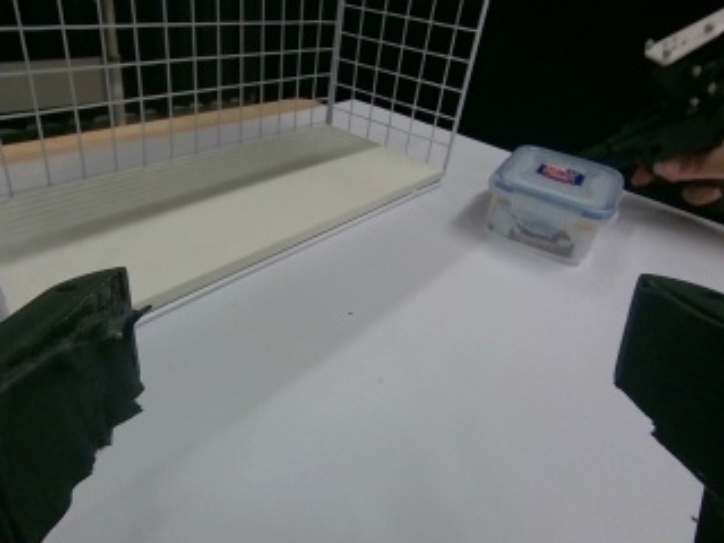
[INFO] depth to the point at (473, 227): 43 cm.
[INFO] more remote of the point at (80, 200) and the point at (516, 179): The point at (516, 179).
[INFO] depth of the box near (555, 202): 38 cm.
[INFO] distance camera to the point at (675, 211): 54 cm.
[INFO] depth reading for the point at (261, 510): 19 cm.
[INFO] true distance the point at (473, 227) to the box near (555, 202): 7 cm.
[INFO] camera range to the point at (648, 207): 54 cm.
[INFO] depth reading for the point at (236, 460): 20 cm.
